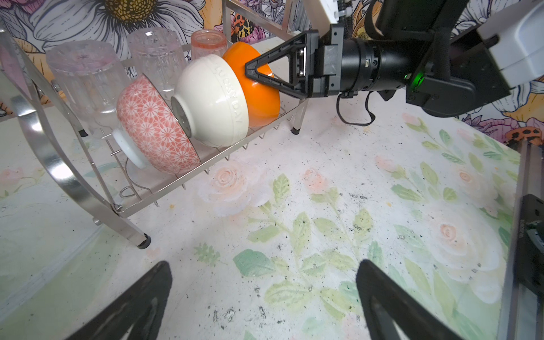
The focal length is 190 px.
The gripper lines up with the cream bowl @ [211, 99] by moving to the left.
The pink patterned bowl @ [156, 132] lies, in relation to the orange bowl @ [262, 101], on the left side of it in the image.
